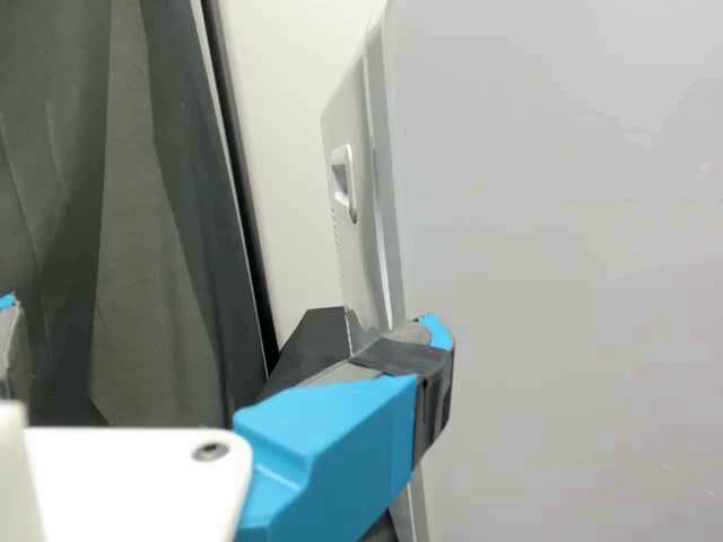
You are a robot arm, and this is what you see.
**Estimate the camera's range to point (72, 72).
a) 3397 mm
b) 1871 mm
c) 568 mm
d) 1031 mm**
c)

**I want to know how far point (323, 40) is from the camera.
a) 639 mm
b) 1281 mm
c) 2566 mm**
a)

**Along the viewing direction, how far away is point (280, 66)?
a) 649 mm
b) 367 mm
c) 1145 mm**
a)

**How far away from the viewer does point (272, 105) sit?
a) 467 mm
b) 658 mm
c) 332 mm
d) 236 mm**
b)

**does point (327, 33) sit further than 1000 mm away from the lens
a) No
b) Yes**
a)

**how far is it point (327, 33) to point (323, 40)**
9 mm

